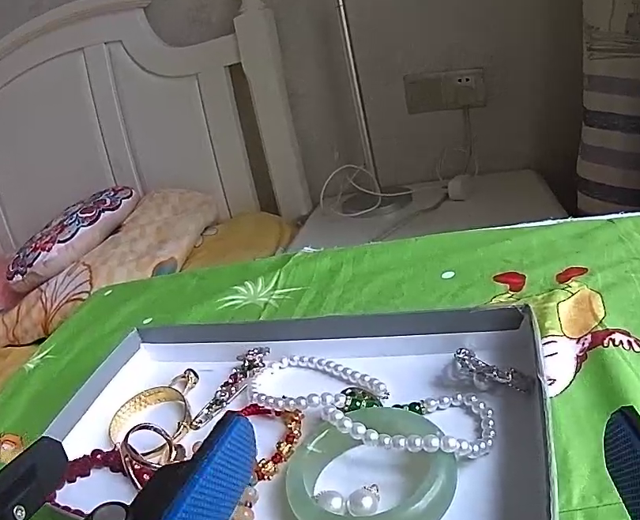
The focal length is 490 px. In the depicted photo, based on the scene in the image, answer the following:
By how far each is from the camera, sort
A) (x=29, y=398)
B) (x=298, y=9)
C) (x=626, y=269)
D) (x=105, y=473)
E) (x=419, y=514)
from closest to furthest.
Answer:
(x=419, y=514), (x=105, y=473), (x=626, y=269), (x=29, y=398), (x=298, y=9)

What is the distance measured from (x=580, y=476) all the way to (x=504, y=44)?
3.186 ft

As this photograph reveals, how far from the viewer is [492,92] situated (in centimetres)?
97.2

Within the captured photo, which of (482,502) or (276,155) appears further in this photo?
(276,155)

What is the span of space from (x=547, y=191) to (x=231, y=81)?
0.74 metres

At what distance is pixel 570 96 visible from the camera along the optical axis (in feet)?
3.04

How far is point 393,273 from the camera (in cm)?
40.4

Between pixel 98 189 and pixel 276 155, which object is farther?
pixel 98 189

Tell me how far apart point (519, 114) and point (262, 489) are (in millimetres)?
985

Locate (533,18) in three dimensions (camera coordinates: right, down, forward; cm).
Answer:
(42.6, -52.9, 87.9)

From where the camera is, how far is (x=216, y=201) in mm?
1189

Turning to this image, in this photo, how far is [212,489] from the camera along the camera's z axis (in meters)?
0.09

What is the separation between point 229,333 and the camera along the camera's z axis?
0.34 m

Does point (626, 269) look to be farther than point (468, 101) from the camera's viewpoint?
No

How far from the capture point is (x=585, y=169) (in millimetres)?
728

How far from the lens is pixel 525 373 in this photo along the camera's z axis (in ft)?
0.77

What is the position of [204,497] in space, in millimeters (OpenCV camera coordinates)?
(-25, 46, 88)

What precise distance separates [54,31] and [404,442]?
1.37 metres

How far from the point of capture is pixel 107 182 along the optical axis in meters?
1.24

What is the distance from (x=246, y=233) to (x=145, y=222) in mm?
232

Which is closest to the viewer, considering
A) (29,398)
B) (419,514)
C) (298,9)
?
(419,514)

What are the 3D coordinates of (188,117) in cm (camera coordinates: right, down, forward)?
(-32.8, -33.9, 111.6)
